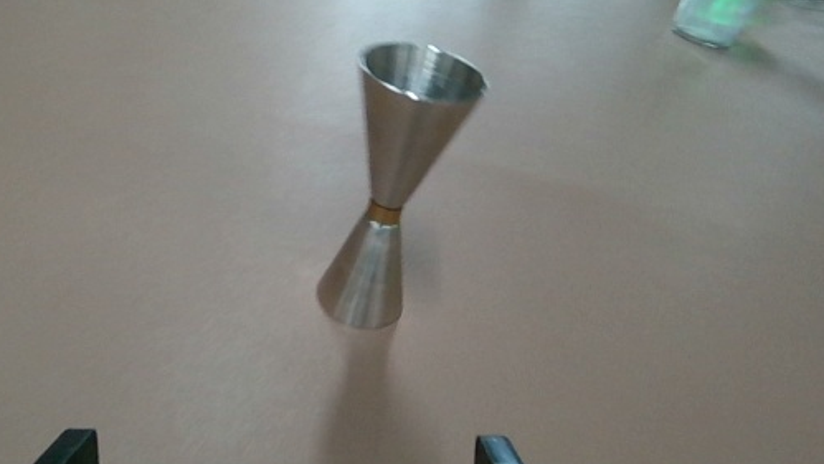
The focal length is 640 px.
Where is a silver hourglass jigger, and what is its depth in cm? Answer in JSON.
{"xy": [392, 179], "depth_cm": 25.0}
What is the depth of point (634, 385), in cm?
29.1
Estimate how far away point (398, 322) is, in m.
0.30
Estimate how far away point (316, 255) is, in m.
0.33
